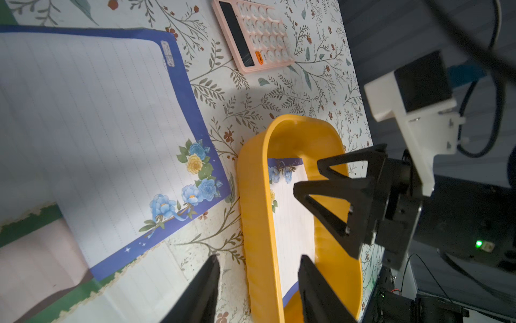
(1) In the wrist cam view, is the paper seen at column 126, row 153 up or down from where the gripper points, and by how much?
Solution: 2.6 centimeters up
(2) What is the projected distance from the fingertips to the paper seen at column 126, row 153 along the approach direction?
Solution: about 7.4 centimeters
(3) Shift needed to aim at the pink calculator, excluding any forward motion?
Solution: 0.8 centimeters left, 13.3 centimeters up
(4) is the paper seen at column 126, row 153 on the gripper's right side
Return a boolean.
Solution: false
